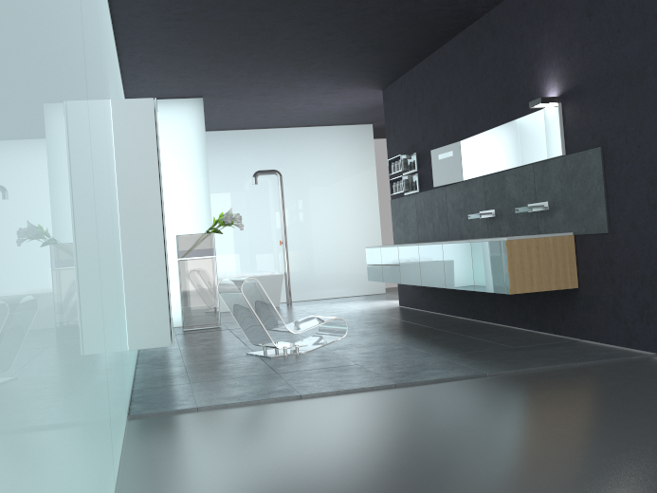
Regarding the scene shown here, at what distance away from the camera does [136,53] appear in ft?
35.3

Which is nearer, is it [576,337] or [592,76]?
[592,76]

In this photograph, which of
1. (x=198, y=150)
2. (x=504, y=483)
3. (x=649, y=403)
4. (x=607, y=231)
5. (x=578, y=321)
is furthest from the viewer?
(x=198, y=150)

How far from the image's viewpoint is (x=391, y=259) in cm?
1223

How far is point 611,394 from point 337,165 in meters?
13.1

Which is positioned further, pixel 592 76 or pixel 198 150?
pixel 198 150

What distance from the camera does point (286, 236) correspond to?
17.4 meters

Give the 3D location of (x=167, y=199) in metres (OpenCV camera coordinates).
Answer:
(-2.65, -0.77, 13.88)

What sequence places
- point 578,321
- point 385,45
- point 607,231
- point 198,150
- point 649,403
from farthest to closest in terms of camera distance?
point 198,150 → point 385,45 → point 578,321 → point 607,231 → point 649,403

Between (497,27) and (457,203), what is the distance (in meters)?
2.61

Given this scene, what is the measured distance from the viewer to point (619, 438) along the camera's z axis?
4517 mm

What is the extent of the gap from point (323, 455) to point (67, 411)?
2.46 m

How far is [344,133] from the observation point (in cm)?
1845

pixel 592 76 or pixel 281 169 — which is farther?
pixel 281 169

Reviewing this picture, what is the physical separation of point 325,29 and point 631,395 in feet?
20.6

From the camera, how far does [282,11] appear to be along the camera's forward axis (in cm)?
934

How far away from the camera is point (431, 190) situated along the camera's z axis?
1243 centimetres

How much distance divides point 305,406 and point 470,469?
221 cm

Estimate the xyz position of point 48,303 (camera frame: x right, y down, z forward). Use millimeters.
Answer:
(-713, 146, 2166)

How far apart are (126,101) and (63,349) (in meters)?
5.36

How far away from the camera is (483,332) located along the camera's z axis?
32.0 feet

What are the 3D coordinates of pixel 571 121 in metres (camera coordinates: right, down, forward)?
(2.40, -1.23, 8.23)

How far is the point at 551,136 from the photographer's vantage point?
8.59m
